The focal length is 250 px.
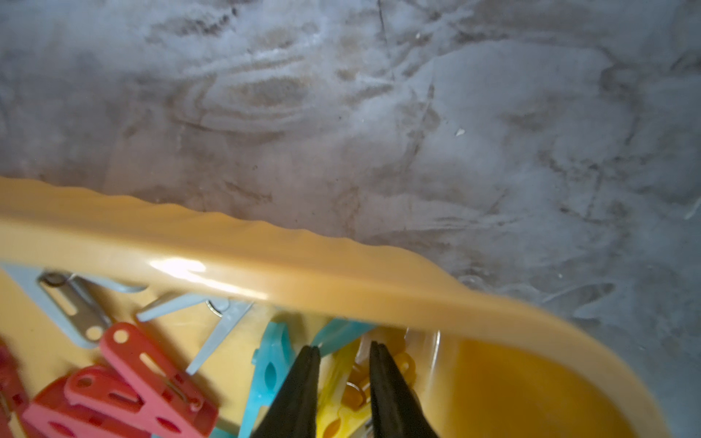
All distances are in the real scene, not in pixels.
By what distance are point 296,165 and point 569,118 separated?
0.358ft

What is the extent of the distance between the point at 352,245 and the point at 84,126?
0.108 m

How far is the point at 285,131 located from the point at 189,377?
109mm

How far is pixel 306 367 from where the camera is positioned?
0.265 feet

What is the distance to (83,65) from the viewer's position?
0.087m

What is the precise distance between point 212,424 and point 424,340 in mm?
99

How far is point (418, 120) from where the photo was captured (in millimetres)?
95

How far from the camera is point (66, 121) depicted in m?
0.090

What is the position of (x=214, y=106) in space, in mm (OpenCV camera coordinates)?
(-48, -39, 91)

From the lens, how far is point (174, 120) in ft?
0.301

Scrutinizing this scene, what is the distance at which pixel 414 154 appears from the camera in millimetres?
97

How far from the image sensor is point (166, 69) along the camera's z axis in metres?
0.088

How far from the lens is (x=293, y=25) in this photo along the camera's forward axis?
87mm

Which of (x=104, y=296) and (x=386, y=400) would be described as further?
(x=104, y=296)

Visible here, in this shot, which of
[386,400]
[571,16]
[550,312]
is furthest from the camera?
[550,312]

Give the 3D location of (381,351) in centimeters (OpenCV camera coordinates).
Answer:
(1.3, 4.5, 8.8)

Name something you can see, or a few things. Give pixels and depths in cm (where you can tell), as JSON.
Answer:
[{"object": "yellow pin", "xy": [337, 382], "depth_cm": 9.9}, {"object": "storage box", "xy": [304, 272]}]

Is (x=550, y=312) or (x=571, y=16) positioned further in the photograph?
(x=550, y=312)
